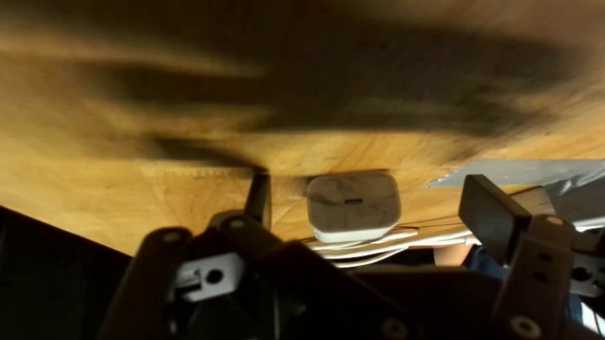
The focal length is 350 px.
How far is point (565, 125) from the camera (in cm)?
12.5
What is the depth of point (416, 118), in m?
0.108
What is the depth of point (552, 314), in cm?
7.2
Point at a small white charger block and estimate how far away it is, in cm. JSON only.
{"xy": [353, 204], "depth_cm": 15.5}
